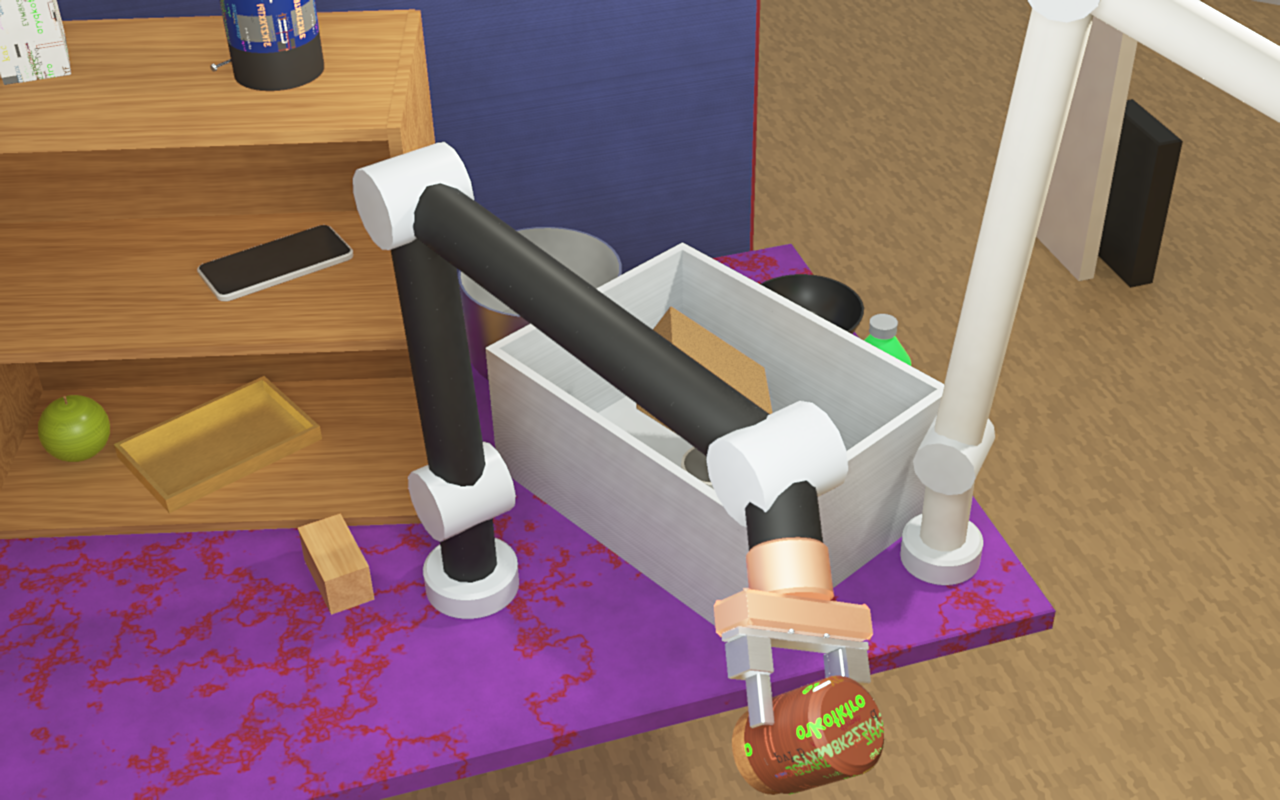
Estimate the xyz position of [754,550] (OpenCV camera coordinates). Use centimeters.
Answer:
(8.6, 11.3, 120.3)

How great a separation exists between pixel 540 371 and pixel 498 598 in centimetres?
28.7

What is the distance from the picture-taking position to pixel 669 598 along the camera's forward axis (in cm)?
167.5

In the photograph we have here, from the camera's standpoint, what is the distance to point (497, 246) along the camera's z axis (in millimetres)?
1352

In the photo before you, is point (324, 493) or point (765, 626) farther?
point (324, 493)

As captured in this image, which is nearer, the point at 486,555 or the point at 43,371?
the point at 486,555

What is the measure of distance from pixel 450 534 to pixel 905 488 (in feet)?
1.586

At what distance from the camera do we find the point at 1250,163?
395.5 centimetres

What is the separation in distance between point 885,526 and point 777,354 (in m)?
0.256

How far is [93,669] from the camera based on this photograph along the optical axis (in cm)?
161.1

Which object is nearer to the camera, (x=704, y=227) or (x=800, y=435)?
(x=800, y=435)

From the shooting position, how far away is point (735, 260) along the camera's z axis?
218.0cm

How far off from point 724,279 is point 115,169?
2.274 ft

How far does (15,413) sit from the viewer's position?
73.43 inches

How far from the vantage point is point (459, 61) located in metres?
2.107

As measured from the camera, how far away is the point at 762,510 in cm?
121.0

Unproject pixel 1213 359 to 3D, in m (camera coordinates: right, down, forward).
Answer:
(1.190, -0.084, 3.326)
